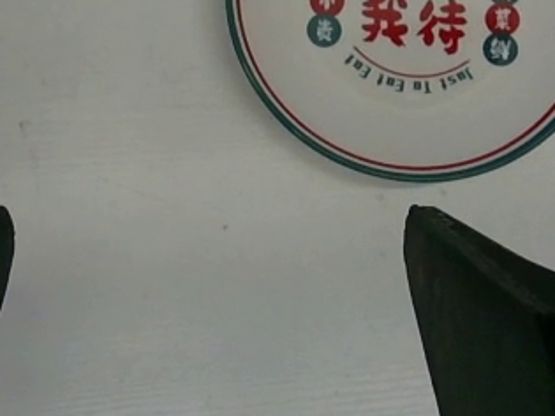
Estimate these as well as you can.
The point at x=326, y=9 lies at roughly 361 mm from the camera.
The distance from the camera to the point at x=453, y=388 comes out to 124 mm.
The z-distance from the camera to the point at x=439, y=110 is 367 mm.
